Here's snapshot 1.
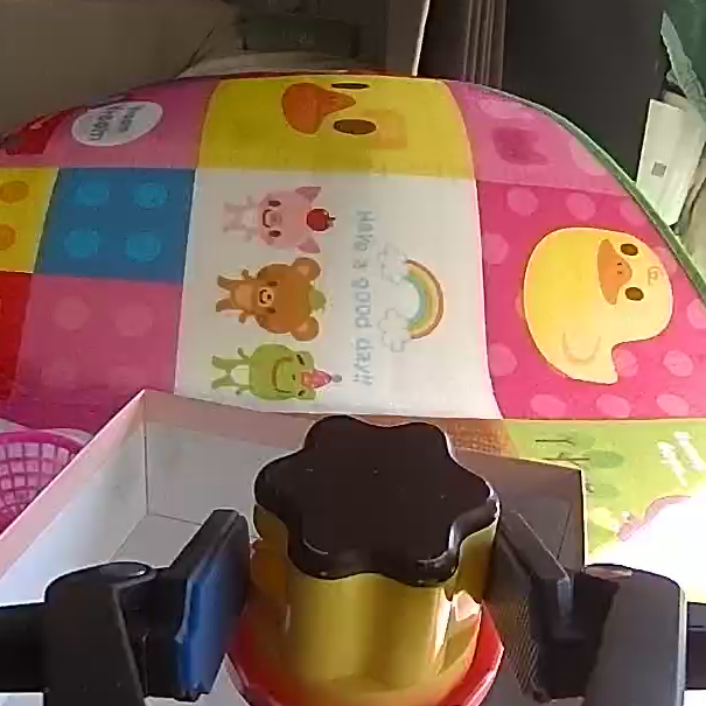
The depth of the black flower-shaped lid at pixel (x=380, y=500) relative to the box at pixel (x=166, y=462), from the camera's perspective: closer.
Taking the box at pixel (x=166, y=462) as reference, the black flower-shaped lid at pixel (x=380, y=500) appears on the right side in the photo.
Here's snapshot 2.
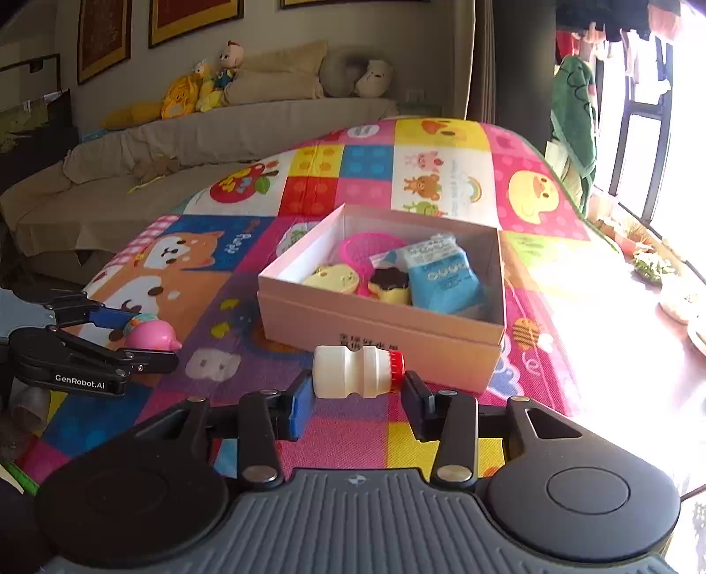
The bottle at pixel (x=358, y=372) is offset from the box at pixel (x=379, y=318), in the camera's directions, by 16 mm left, 13 mm down and 120 mm back.
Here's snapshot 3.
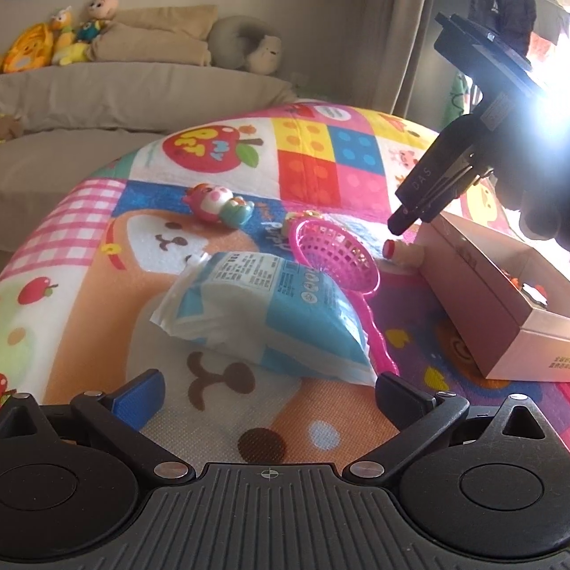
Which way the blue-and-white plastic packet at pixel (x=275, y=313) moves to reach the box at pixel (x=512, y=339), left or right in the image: right.
